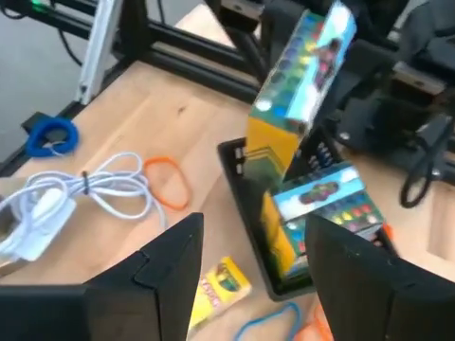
the small black bin located at 316,155 depth value	30 centimetres
lateral correction for the smaller crayon box located at 326,193	right
lateral move to align with the small black bin located at 316,155	7 centimetres to the right
